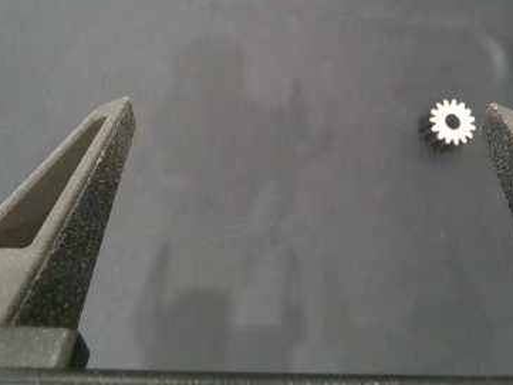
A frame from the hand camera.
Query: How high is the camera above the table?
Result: roughly 391 millimetres
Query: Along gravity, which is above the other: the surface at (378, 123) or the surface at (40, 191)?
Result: the surface at (40, 191)
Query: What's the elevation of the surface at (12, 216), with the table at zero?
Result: roughly 302 millimetres
